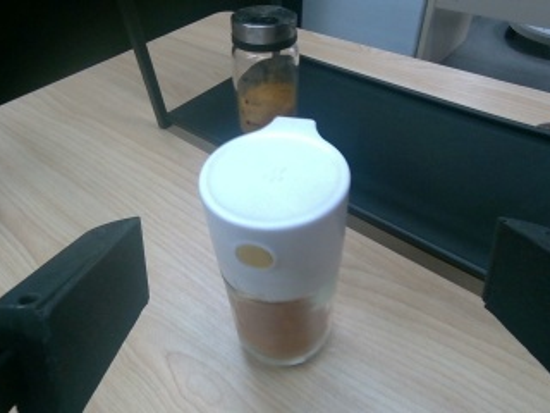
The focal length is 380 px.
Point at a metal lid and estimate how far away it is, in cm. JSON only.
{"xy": [262, 23], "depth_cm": 29.2}
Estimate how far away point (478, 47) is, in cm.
200.8
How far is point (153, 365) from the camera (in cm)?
22.4
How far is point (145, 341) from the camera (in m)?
0.233
